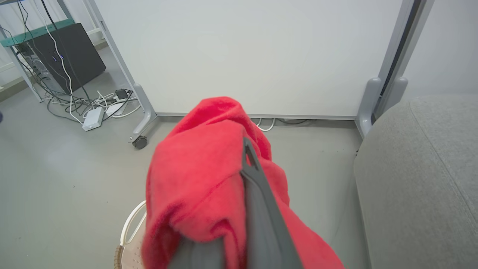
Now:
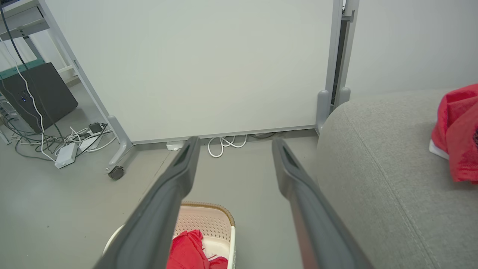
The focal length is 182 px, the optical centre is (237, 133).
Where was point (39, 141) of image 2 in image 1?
[69, 102]
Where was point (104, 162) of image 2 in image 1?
[128, 130]
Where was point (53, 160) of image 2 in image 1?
[80, 122]
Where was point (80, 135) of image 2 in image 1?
[106, 100]
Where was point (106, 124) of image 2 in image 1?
[131, 92]
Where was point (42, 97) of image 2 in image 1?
[72, 58]
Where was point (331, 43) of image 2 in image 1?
[397, 21]
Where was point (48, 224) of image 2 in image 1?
[74, 185]
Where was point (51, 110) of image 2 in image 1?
[79, 72]
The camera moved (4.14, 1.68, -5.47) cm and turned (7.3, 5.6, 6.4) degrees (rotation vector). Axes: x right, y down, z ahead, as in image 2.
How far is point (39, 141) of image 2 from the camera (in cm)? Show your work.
In image 1: (69, 102)
Lens distortion: too large to triangulate
Depth by eye ≈ 131.6 cm
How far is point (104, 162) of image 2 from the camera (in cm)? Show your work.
In image 1: (128, 130)
Lens distortion: small
Without the rotation = (128, 130) rotated by (-7.3, -5.6, -6.4) degrees = (103, 168)
Disparity in y = 168 - 162 = 6 px, too small to triangulate
Depth by eye ≈ 97.8 cm
